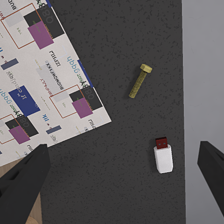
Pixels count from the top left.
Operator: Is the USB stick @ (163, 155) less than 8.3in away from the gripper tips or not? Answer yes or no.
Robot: yes
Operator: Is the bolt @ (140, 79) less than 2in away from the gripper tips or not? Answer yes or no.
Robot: no
